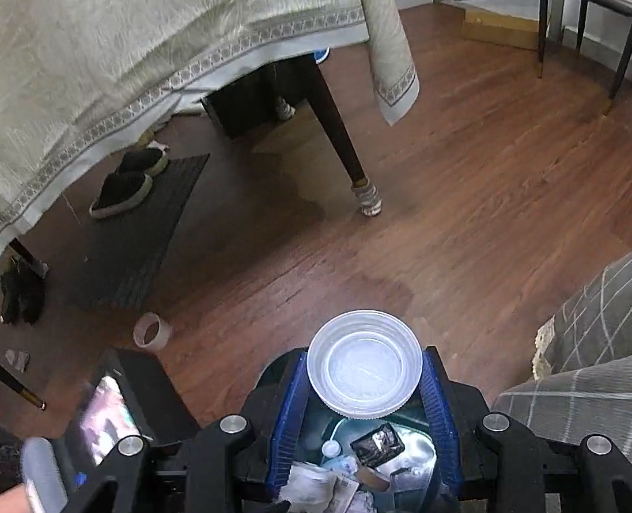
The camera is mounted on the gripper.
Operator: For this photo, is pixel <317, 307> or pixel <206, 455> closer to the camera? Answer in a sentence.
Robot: Pixel <206, 455> is closer.
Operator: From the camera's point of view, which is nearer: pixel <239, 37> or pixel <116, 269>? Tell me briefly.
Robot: Pixel <239, 37>, by the look of it.
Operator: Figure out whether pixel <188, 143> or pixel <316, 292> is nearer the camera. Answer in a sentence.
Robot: It's pixel <316, 292>.
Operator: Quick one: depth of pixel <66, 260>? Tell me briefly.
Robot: Around 1.04 meters.
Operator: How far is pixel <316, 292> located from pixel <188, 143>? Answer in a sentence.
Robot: They're about 0.84 meters apart.
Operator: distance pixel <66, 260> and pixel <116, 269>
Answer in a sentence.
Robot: It's about 0.33 meters.
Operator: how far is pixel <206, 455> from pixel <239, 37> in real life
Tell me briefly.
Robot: About 0.44 meters apart.
